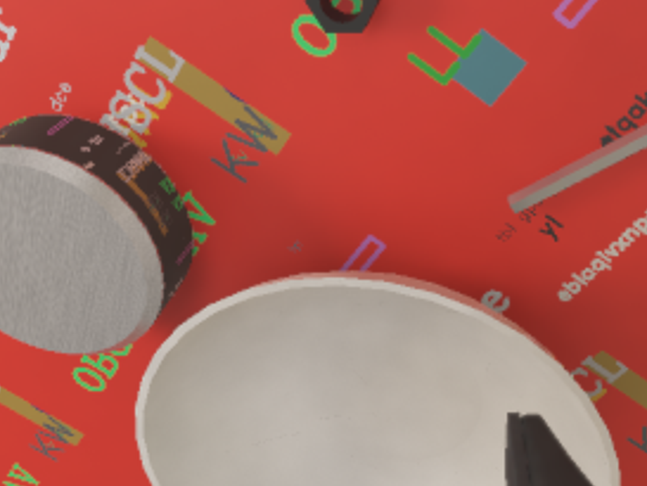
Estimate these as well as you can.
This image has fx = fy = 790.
Relative to the camera, the nut at 325,5 sits at a depth of 0.24 metres.
Of the can at 60,233 and the bowl at 359,444, the camera is closer to the can.
The camera is separated from the spot at 385,363 by 0.31 metres.
The camera sees the spot at 95,432 at a depth of 0.38 metres.
Looking through the camera, the spot at 254,349 is about 0.31 metres away.
Measured in 3D, the distance from the bowl at 359,444 to the nut at 325,5 is 0.19 metres.
